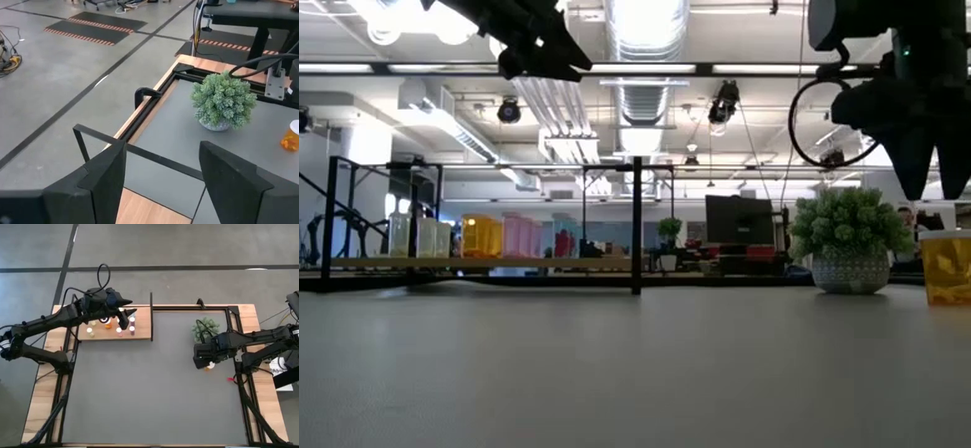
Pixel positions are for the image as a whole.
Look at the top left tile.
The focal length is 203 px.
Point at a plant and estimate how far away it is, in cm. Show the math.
Position in the image: (223, 99)
Edge pixels: (217, 73), (231, 127)
Apparent size = √((231 − 217)² + (127 − 73)²) = 56 px
Real size ≈ 12.8 cm
Distance from the camera = focal length × real size ÷ apparent size = 203 × 12.8 ÷ 56 = 46.4 cm
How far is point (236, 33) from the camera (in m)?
2.782
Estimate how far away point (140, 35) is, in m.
2.927
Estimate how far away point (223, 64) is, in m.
0.764
